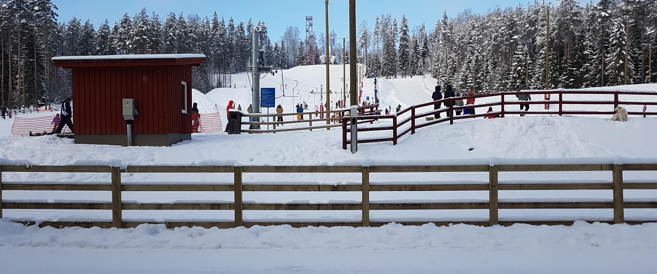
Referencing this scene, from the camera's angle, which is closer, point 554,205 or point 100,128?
point 554,205

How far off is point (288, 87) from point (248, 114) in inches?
2398

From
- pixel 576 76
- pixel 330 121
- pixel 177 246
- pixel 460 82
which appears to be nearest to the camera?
pixel 177 246

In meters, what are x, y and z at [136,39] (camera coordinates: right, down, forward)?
(-28.54, -14.43, 68.06)

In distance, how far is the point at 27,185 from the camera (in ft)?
21.1

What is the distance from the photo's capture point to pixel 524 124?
14500 mm

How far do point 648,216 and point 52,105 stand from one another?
73.0m

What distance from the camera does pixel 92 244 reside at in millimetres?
5832

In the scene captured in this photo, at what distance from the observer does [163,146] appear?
601 inches

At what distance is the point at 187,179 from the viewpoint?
38.5 ft

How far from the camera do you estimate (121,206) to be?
6.46m

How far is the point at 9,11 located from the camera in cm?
5566

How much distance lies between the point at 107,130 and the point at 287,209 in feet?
36.9

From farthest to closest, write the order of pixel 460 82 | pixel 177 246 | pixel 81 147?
pixel 460 82
pixel 81 147
pixel 177 246

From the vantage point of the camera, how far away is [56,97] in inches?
2896

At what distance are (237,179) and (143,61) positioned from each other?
10492 millimetres

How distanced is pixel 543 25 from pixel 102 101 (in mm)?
72541

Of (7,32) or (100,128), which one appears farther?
(7,32)

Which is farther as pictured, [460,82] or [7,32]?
[460,82]

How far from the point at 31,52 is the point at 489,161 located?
228ft

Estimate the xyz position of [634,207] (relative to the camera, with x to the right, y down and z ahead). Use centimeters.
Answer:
(430, 99, 642)

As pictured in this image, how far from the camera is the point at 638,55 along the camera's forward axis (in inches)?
2288

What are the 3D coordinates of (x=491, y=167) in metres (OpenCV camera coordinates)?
(2.25, 0.43, 6.32)
